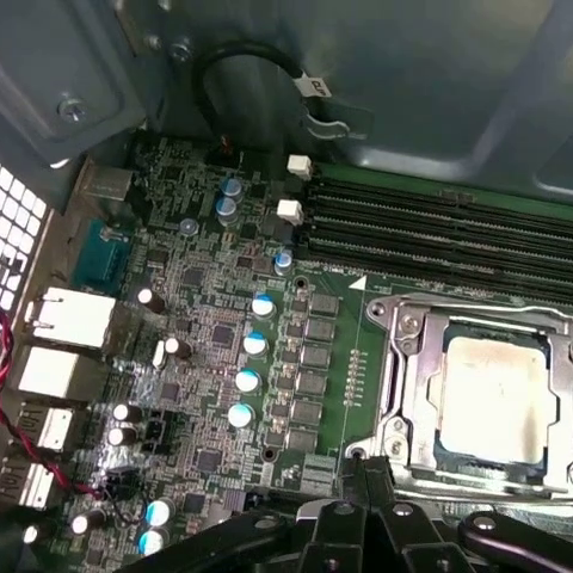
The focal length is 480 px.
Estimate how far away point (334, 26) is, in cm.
14.6
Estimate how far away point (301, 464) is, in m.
0.173
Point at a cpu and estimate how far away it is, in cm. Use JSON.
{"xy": [494, 398], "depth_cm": 17.7}
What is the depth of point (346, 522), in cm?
10.0
